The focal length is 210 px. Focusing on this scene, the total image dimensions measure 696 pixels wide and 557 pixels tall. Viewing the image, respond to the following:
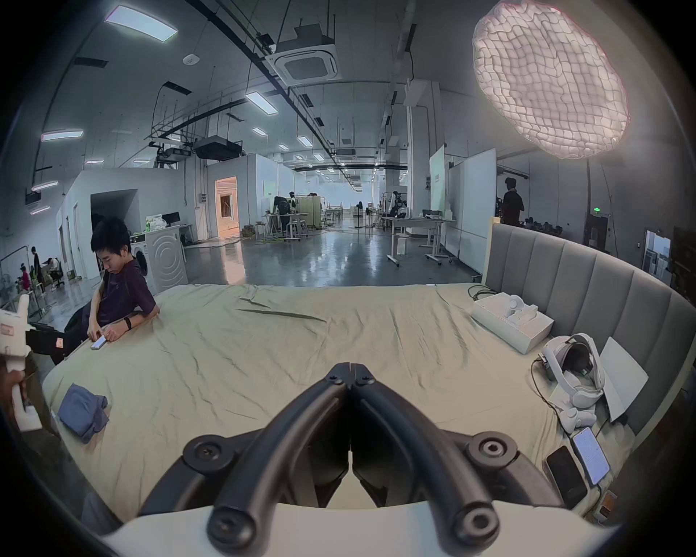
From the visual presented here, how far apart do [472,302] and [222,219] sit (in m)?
8.25

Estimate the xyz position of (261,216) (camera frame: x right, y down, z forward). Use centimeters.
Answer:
(-296.3, -215.7, 653.9)

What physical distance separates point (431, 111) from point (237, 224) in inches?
298.75

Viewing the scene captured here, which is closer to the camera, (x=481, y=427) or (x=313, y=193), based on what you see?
(x=481, y=427)

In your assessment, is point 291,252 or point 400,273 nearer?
point 400,273

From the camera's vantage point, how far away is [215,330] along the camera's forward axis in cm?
64.0

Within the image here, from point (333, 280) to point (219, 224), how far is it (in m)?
6.32

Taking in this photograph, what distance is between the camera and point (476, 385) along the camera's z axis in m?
0.41

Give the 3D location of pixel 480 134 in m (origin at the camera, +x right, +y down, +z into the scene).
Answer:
(4.283, -4.646, 4.645)

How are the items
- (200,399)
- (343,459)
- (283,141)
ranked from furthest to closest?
(283,141) > (200,399) > (343,459)

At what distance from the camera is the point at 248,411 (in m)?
0.35

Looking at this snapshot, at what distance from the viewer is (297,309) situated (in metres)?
0.82

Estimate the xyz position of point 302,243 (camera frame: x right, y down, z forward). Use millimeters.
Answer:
(-1120, -865, 4993)

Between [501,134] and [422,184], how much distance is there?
12.533 ft

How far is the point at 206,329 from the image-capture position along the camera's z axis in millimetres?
640

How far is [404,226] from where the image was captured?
306.7 cm

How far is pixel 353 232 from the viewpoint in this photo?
20.586ft

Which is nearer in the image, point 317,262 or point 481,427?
point 481,427

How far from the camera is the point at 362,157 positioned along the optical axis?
21.951 ft

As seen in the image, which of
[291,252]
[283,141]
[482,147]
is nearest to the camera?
[291,252]

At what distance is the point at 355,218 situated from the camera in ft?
21.43

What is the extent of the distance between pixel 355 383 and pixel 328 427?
0.90 inches

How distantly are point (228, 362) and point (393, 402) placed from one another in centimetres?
59.0
